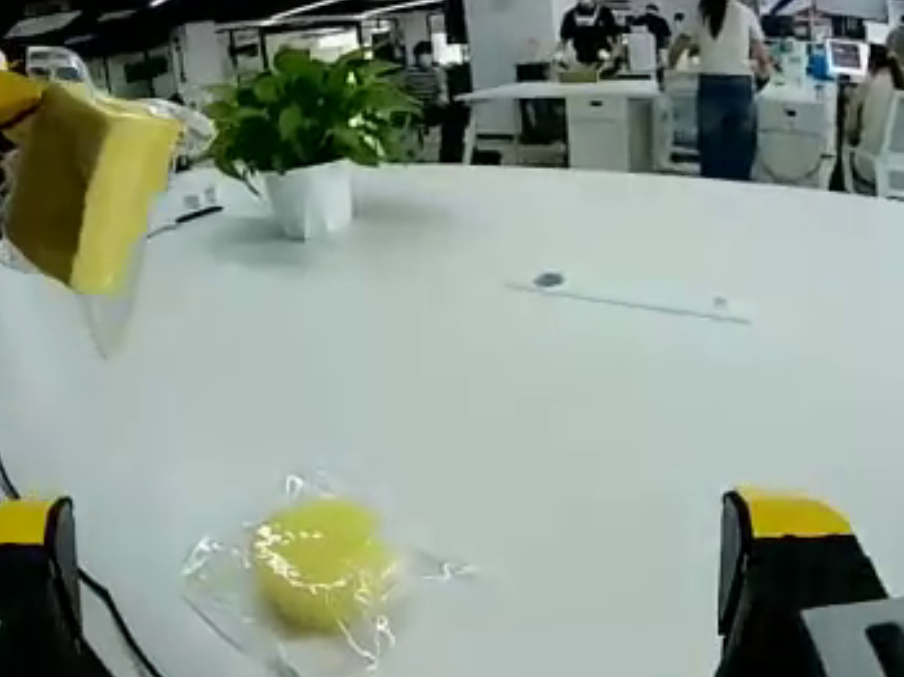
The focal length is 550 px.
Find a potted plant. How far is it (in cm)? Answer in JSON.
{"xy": [306, 145], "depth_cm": 85.3}
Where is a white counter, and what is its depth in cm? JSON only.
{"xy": [706, 430], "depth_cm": 35.9}
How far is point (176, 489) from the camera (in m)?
0.38
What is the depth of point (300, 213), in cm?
91.0
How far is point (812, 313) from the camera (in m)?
0.47
